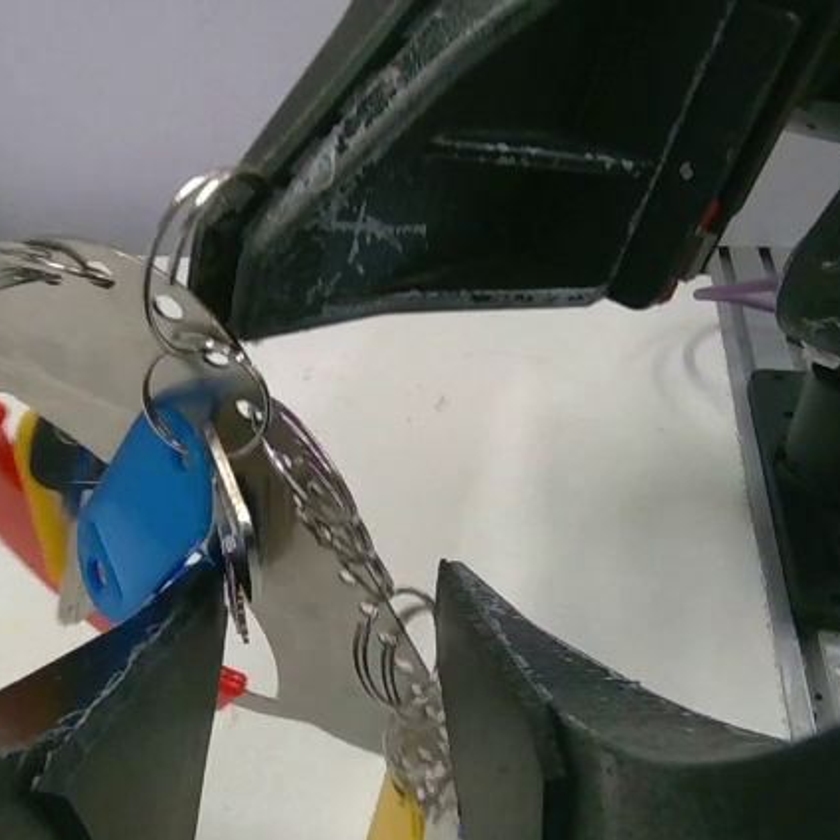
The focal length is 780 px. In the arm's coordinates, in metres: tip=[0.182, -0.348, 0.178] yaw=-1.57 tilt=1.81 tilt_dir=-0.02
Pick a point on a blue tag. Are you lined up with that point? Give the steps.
Blue tag: pixel (147, 510)
Going straight down, the gripper lands at: (332, 577)
Gap right in the image ≈ -0.025 m
Gap up in the image ≈ -0.015 m (as if seen from straight overhead; perspective puts the point's pixel above the landing spot)
Image right, in the arm's axes = (cos(yaw), sin(yaw)) = (cos(-1.57), sin(-1.57)) = (0.001, -1.000)
Image up, in the arm's axes = (-sin(yaw), cos(yaw)) = (1.000, 0.001)
Move = gap right × image right + gap up × image up = -0.025 × (0.001, -1.000) + (-0.015) × (1.000, 0.001) = (-0.015, 0.025) m
Goal = tip + move = (0.182, -0.348) + (-0.015, 0.025) = (0.167, -0.323) m
Distance to move = √((-0.015)² + 0.025²) = 0.029 m
Lined up (within 0.02 m)? 0.029 ≥ 0.02, so no
